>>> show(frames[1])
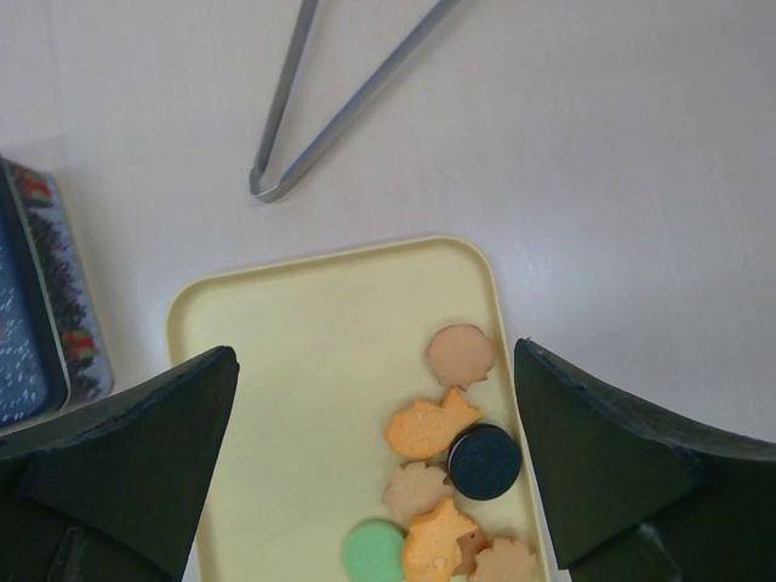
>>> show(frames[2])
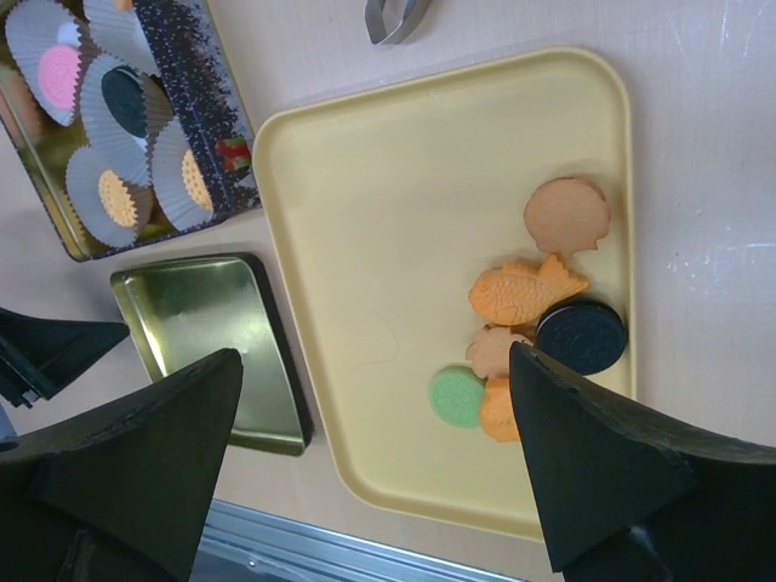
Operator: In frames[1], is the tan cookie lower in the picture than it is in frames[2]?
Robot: yes
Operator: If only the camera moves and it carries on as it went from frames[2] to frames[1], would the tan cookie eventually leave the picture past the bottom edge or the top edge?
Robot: the bottom edge
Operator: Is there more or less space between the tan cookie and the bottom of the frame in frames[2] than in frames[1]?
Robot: more
